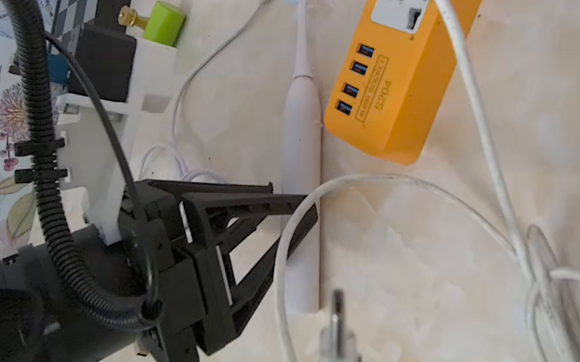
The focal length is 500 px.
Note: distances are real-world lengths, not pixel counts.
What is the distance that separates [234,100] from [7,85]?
0.502 metres

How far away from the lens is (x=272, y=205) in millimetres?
269

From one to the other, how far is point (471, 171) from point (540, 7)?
0.263 feet

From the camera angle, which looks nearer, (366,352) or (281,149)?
(366,352)

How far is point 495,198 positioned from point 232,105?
0.238 meters

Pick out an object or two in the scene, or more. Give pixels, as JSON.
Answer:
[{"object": "thin white cable", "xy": [393, 178]}]

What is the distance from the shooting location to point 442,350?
242 millimetres

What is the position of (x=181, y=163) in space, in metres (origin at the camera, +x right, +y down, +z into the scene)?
(-0.094, -0.018, 0.447)

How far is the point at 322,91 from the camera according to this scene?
32.7cm

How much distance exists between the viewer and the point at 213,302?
0.235m

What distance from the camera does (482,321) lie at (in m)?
0.228

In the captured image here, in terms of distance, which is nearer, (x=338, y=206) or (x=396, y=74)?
(x=396, y=74)

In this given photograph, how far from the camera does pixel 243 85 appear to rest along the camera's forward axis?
1.306 ft

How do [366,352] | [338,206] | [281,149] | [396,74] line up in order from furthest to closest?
1. [281,149]
2. [338,206]
3. [366,352]
4. [396,74]

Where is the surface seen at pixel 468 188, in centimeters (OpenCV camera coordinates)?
(8.9, 0.2, 23.9)

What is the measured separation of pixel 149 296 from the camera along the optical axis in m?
0.221

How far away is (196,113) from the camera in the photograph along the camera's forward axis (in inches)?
17.58

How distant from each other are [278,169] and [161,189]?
0.379ft
